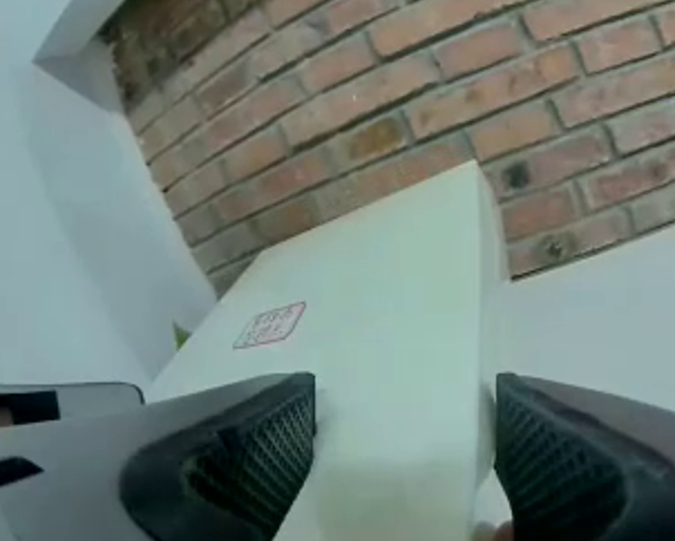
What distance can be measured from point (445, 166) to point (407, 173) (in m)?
0.055

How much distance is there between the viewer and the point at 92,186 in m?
0.550

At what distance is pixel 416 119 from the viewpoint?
1.367 ft

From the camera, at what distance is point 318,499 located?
108 millimetres

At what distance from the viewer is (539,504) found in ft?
0.259

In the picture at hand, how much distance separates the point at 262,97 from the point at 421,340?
1.590ft

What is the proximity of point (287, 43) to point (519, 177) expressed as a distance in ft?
1.285

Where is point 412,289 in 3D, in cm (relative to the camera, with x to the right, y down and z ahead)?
(3.1, 0.8, 14.0)

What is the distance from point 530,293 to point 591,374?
0.176 meters

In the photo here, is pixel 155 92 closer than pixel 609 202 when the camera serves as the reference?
No

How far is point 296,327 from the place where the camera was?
6.60 inches

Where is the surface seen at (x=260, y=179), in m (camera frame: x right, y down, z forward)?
(-0.130, -0.146, 0.545)

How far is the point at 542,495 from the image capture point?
78mm

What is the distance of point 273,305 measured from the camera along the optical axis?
0.201 m

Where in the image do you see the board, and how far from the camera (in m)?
(374, 305), 0.147 m

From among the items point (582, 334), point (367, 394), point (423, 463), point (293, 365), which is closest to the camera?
point (423, 463)

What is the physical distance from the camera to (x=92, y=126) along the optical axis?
1.812 ft

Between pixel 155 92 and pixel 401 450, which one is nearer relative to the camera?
pixel 401 450
